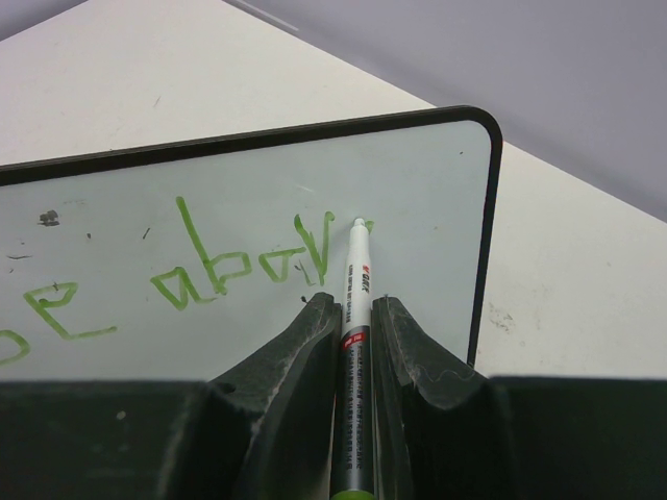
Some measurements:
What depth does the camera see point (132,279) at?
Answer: about 17.9 centimetres
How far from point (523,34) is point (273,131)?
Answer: about 37.5 centimetres
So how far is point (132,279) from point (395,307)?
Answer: about 10.9 centimetres
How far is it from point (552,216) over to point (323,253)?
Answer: about 32.0 centimetres
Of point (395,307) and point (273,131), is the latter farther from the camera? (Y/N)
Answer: Y
